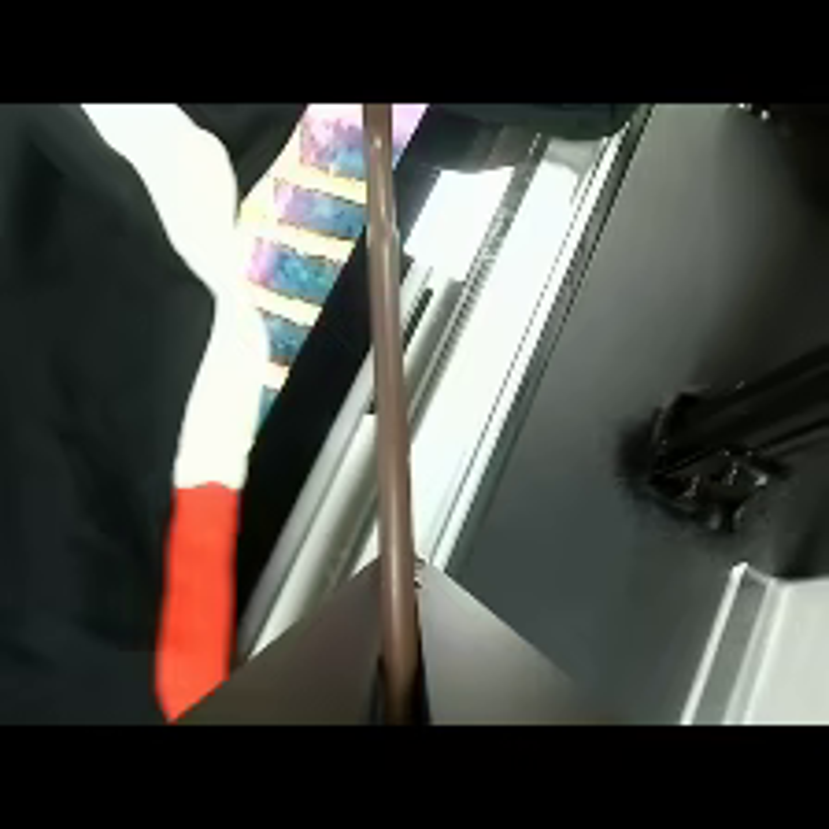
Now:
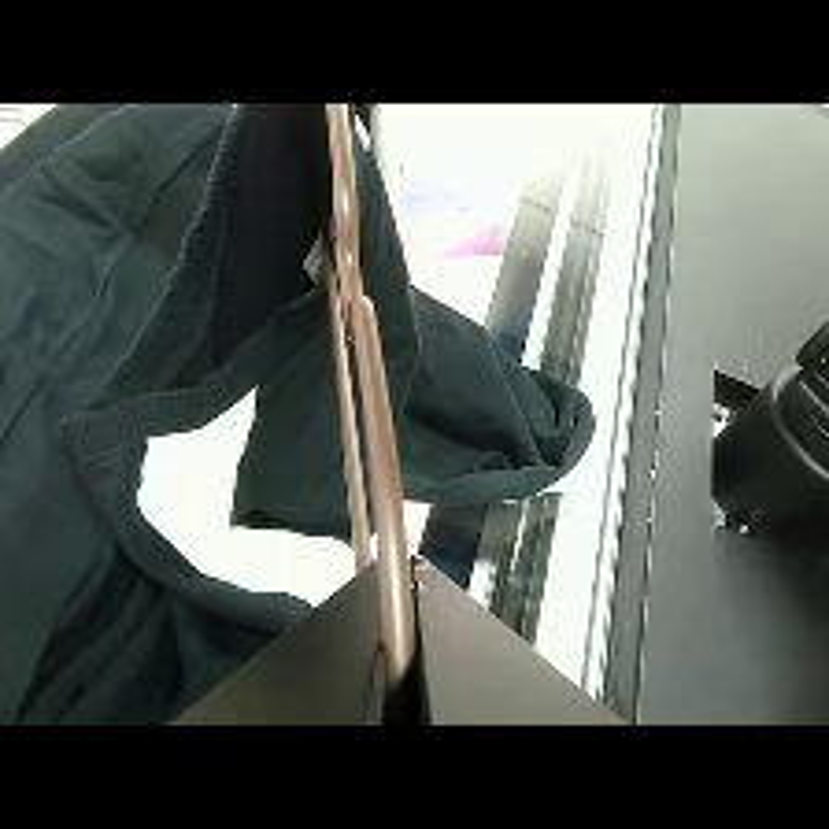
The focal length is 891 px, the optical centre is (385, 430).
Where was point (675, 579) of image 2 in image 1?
[668, 151]
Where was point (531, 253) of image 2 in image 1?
out of view
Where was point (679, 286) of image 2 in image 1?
out of view
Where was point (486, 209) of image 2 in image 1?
out of view
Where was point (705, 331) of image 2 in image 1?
out of view
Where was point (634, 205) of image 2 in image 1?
out of view
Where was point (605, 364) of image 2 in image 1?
out of view
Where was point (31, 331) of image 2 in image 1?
out of view
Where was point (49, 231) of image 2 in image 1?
out of view
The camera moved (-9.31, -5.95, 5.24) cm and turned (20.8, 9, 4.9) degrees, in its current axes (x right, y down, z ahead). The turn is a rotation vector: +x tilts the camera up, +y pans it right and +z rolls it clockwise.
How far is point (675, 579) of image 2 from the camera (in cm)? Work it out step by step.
Same point in image 1: (668, 151)
Lens distortion: small
Without the rotation = (668, 151) rotated by (-20.8, -9, -4.9) degrees = (500, 472)
Shift in x = 500 - 675 = -175 px
Pixels from centre = 500 - 385 = 115 px
Depth = (focal length · move right - pixels from centre · move ahead) / shift = (891 · (-9.31) - 115 · 5.24) / (-175) = (-8295.21 - 602.6) / (-175) = -8897.81 / (-175) = 50.8 cm
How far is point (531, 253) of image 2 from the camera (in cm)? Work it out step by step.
Same point in image 1: out of view, so can't triangulate
Depth ≈ 70.7 cm
